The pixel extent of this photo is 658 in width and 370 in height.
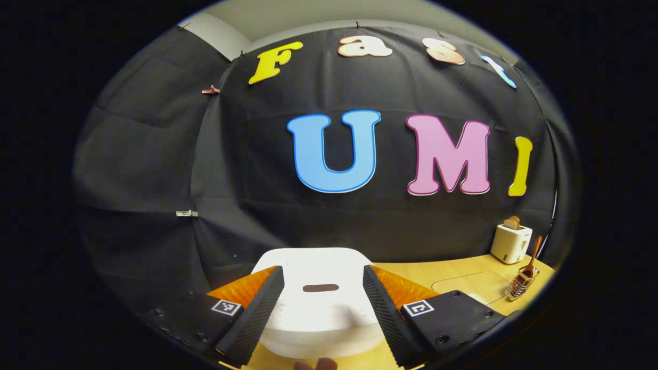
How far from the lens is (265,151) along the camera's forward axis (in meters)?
0.66

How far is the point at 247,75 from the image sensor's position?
26.21 inches

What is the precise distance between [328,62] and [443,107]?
0.50m

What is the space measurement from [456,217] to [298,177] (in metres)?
0.64

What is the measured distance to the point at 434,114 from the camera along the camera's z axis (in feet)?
1.53

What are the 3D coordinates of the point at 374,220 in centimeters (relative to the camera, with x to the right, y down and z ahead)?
(16.6, 14.6, 59.0)

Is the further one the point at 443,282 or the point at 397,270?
the point at 397,270

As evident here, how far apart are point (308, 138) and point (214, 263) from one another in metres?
0.78

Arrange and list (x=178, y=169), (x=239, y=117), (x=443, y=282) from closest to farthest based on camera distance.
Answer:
(x=443, y=282), (x=178, y=169), (x=239, y=117)

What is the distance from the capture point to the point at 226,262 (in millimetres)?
650

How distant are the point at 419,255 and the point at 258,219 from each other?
0.74 metres

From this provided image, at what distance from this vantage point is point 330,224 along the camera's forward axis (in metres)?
0.64

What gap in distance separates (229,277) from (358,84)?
1.15 meters

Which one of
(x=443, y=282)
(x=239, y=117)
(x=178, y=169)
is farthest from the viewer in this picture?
(x=239, y=117)

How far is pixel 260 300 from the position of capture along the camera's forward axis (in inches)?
3.03

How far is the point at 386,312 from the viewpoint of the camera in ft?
0.23

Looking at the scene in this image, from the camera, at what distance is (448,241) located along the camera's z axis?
0.54m

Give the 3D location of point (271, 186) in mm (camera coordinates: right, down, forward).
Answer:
(-238, 4, 679)

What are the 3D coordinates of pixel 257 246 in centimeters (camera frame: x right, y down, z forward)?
(-34.9, 33.8, 73.0)

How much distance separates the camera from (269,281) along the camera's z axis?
10.6 centimetres

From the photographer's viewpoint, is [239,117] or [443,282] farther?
[239,117]

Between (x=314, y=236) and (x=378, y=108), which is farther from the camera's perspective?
(x=314, y=236)

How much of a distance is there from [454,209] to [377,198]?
31.6 centimetres
